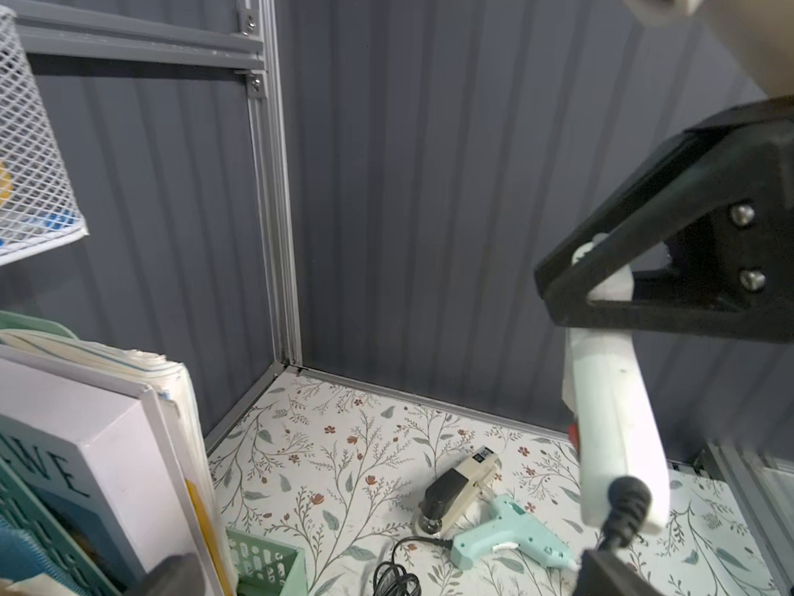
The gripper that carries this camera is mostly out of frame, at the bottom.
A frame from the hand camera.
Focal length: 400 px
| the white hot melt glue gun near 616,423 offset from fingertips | 8 centimeters to the right, 1 centimeter up, 4 centimeters forward |
